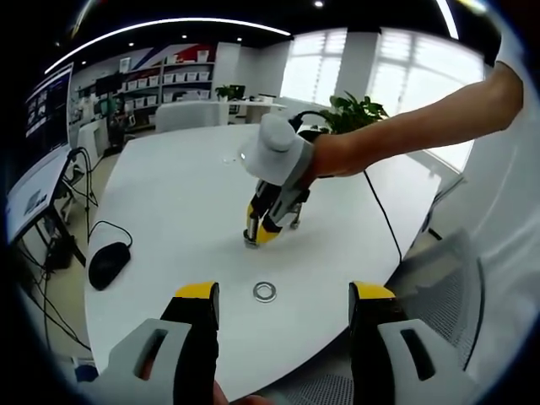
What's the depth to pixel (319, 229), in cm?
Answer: approximately 39.1 cm
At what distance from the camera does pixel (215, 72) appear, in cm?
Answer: approximately 335.5 cm
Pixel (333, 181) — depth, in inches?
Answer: approximately 23.7 in
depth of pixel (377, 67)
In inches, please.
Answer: approximately 76.2 in
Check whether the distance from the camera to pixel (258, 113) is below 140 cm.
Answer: no
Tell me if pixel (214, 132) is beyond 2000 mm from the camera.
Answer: no
